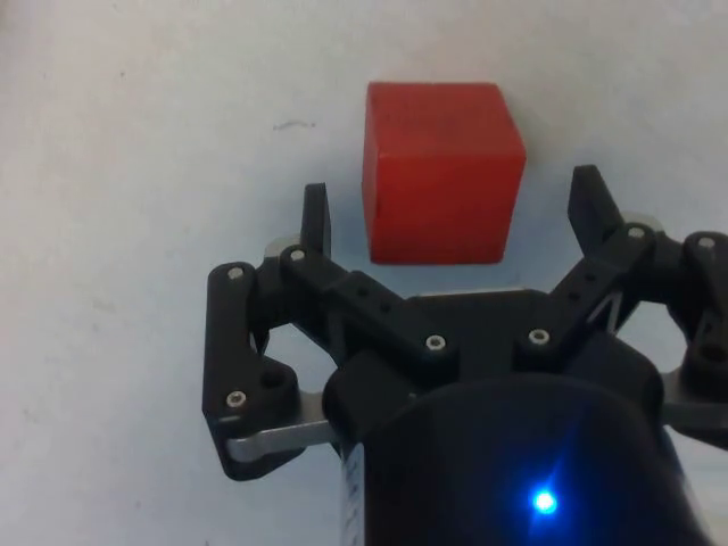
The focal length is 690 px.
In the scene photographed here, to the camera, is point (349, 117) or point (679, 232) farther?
point (679, 232)

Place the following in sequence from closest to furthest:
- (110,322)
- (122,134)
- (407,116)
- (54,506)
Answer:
1. (407,116)
2. (122,134)
3. (110,322)
4. (54,506)

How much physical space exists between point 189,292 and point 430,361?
0.210 m

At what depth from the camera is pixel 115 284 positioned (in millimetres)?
314

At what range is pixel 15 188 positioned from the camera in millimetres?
276

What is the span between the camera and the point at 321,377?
36.8 cm

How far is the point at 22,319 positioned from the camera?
324 mm

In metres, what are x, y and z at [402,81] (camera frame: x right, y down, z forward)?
(0.013, -0.076, 0.257)

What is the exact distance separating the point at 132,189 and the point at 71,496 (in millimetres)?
238

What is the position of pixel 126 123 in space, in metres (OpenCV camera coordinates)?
(-0.089, -0.060, 0.260)

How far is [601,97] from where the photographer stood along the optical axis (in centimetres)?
26.8

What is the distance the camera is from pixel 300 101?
10.22 inches

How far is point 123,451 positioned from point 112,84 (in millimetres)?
229

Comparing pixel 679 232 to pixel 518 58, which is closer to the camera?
pixel 518 58

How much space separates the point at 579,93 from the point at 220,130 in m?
0.138

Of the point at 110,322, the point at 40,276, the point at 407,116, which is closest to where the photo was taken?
the point at 407,116

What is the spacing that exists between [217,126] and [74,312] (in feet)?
0.403

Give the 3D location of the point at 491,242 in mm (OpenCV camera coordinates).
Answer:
(45, -15, 249)

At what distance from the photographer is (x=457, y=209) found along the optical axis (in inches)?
9.29

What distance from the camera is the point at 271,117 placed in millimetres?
263

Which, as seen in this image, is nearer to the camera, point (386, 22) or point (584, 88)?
point (386, 22)

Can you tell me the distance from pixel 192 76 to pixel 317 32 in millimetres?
48

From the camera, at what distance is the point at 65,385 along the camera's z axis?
1.174 feet
